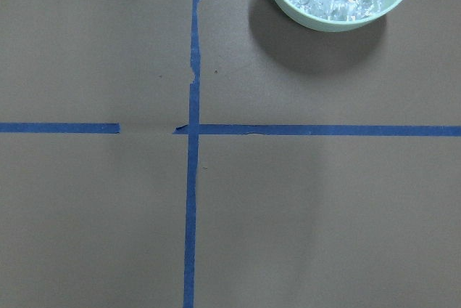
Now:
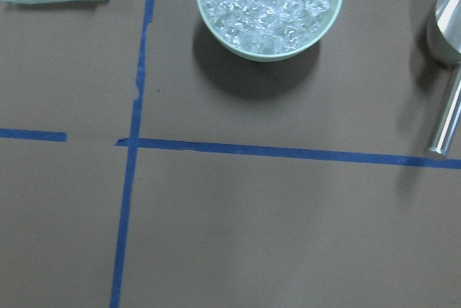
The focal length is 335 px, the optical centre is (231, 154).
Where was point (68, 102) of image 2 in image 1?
[118, 90]
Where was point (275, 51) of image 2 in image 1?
[347, 18]
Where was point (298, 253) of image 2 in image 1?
[381, 237]
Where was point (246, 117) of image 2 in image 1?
[314, 94]
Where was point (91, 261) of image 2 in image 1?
[158, 260]
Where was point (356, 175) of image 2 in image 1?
[437, 149]
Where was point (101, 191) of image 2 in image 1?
[162, 184]
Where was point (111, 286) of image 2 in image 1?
[182, 286]
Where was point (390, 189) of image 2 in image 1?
out of view
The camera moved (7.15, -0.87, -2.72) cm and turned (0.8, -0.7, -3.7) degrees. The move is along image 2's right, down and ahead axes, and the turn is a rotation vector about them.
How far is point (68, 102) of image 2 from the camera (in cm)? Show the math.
Same point in image 1: (118, 90)
Lens distortion: small
Corrected for the turn = (118, 90) rotated by (-0.8, 0.7, 3.7) degrees = (127, 88)
Shift in x = 127 − 68 = 59 px
Pixels from centre = 127 − 231 = -104 px
Depth = (focal length × move right − pixels from centre × move ahead) / shift = (335 × 7.15 − (-104) × (-2.72)) / 59 = (2395.25 − 282.88) / 59 = 2112.37 / 59 = 35.8 cm
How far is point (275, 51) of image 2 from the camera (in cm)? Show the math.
Same point in image 1: (347, 18)
Lens distortion: small
Corrected for the turn = (347, 18) rotated by (-0.8, 0.7, 3.7) degrees = (359, 31)
Shift in x = 359 − 275 = 84 px
Pixels from centre = 359 − 231 = 128 px
Depth = (focal length × move right − pixels from centre × move ahead) / shift = (335 × 7.15 − 128 × (-2.72)) / 84 = (2395.25 − (-348.16)) / 84 = 2743.41 / 84 = 32.7 cm
